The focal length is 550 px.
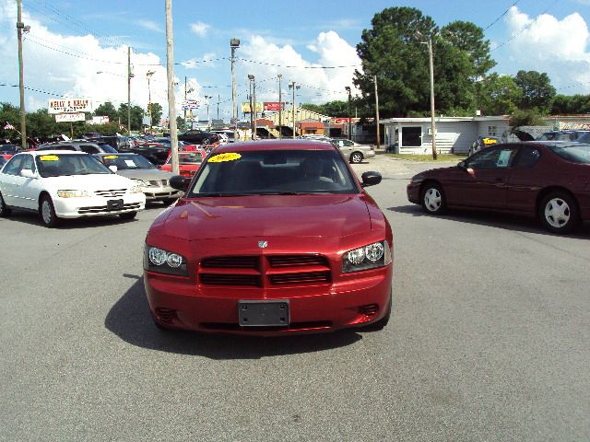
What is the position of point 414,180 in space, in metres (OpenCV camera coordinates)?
(2.60, -0.89, 12.03)

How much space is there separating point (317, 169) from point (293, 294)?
1978 mm

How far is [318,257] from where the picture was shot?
12.6ft

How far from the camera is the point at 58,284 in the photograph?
6.39 m

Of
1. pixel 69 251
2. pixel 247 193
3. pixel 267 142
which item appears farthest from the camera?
pixel 69 251

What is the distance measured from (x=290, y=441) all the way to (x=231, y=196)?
2.57 m

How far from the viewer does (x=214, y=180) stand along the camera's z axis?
542 cm

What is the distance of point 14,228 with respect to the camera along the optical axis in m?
11.1

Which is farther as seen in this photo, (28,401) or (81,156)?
(81,156)

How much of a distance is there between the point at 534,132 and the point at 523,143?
99.2 feet

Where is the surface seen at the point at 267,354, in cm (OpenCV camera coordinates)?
(-20, 100, 414)

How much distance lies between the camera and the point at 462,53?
61.9 m

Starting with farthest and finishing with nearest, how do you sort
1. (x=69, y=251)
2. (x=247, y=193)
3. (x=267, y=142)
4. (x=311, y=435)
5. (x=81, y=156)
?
(x=81, y=156) > (x=69, y=251) > (x=267, y=142) > (x=247, y=193) > (x=311, y=435)

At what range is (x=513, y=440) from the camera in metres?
2.94

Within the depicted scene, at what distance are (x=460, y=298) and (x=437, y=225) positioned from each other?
16.1ft

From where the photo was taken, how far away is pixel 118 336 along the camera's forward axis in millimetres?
4574

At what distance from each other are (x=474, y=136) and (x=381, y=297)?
150ft

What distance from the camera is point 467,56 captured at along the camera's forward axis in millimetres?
68750

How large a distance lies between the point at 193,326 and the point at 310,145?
101 inches

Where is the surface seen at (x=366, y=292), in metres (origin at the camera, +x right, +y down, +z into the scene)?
(0.51, 0.51, 3.92)

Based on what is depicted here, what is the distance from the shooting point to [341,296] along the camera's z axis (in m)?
3.82

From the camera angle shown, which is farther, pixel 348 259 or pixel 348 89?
pixel 348 89

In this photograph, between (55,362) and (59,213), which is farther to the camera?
(59,213)
